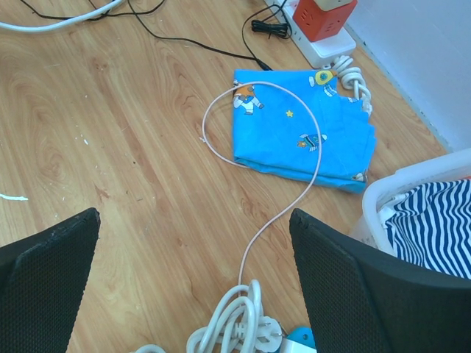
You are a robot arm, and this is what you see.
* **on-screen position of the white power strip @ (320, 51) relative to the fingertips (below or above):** Above.
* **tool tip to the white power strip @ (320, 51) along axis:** 38.9 centimeters.
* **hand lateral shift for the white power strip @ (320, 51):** 18.5 centimeters to the right.
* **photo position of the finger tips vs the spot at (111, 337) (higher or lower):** Higher.
